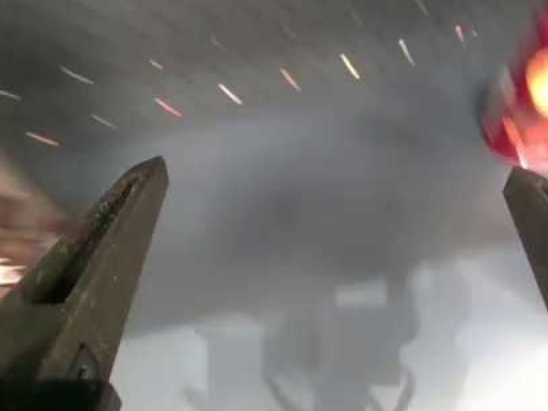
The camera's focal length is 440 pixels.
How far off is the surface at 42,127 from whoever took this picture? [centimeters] 33.5 centimetres
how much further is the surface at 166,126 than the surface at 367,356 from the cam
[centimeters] 10.0 centimetres
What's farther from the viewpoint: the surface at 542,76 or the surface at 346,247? The surface at 346,247
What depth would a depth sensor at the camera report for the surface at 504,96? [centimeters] 28.8 centimetres
